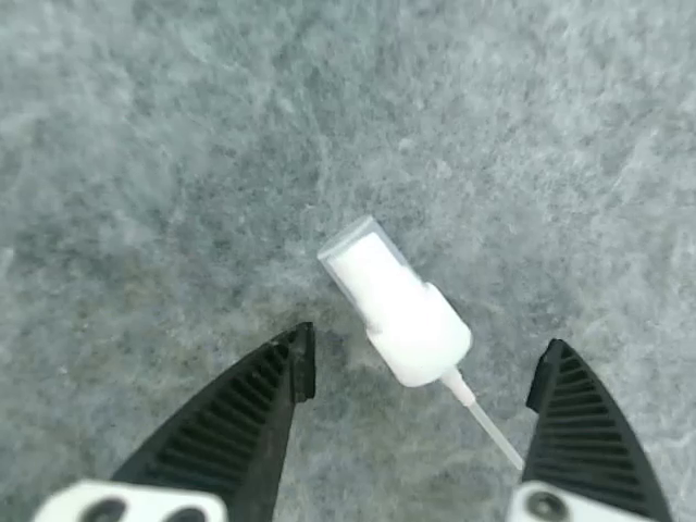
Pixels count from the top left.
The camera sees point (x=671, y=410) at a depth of 6.5 inches.
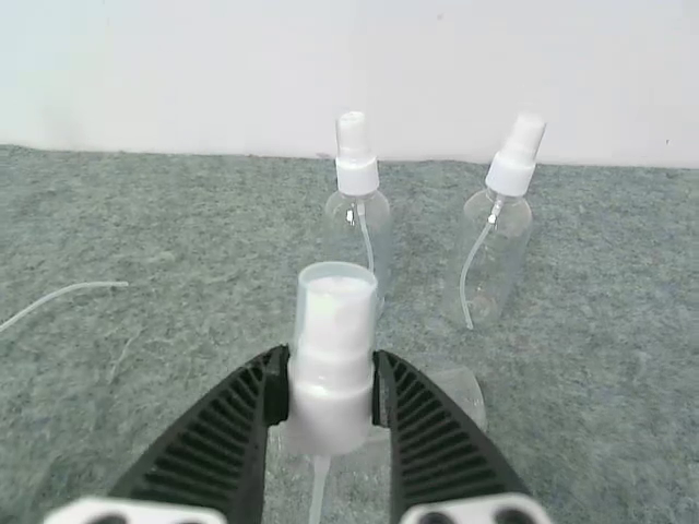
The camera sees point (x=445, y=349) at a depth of 11.6 inches.
